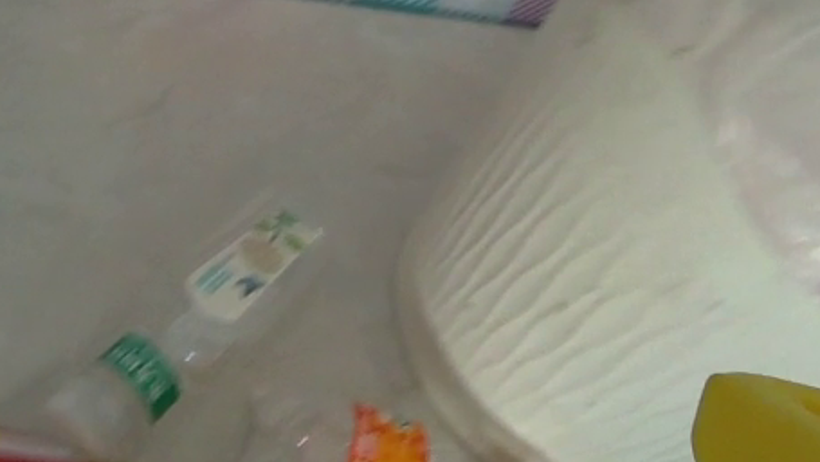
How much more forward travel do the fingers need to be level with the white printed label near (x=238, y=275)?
around 22 centimeters
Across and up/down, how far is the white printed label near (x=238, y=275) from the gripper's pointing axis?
5 centimeters to the left / 14 centimeters down
